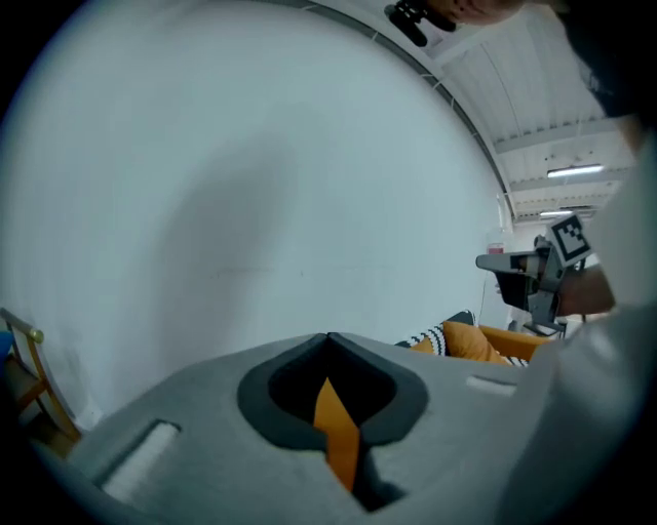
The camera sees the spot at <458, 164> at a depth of 33.4 inches.
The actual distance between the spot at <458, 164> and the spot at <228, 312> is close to 61.5 inches.
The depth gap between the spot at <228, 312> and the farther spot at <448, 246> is 15.6 inches.
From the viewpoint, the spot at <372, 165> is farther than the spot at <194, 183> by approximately 8.4 inches.
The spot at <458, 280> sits 30.5 inches from the camera.
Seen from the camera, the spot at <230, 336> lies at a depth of 12.0 inches.
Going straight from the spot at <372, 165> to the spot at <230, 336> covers 25.8 inches.
